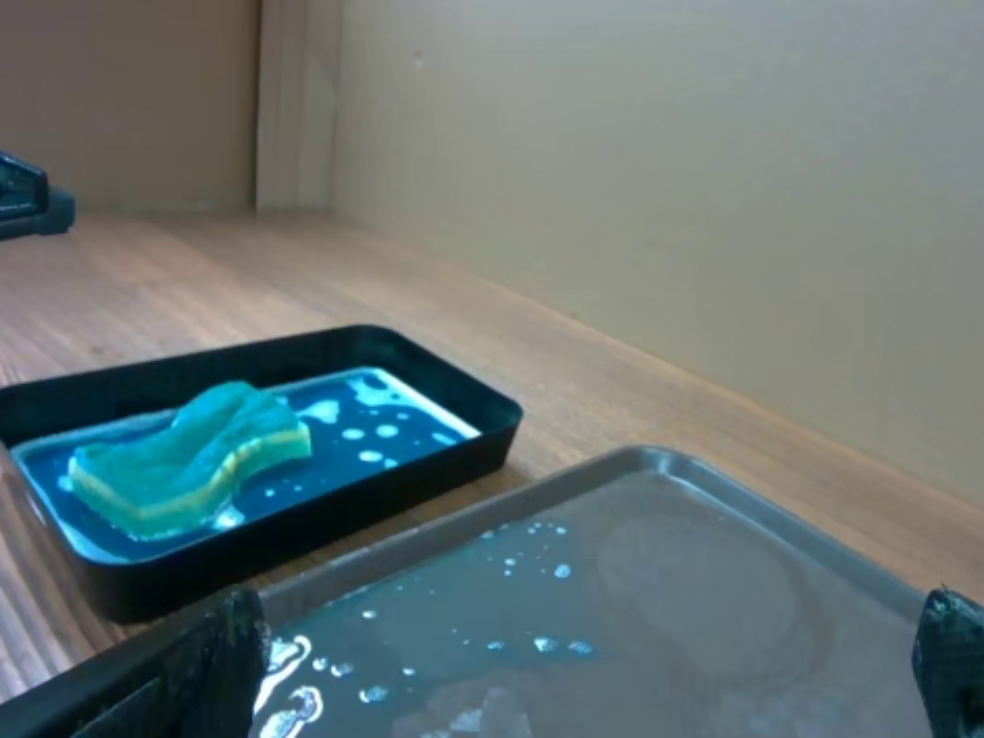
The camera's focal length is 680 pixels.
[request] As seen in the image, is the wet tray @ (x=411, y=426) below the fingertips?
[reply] no
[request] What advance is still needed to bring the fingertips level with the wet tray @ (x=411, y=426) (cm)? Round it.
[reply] 36
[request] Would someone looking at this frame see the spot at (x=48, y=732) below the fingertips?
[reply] yes
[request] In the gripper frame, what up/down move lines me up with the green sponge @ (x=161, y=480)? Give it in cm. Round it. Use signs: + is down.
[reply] 12
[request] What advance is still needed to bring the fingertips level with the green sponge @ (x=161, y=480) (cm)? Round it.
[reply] 22
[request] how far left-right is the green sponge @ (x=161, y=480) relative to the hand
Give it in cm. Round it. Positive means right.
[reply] -22
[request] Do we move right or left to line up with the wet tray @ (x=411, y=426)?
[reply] left
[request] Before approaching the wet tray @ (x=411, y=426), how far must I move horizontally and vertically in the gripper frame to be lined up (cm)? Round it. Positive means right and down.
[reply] (-13, 17)
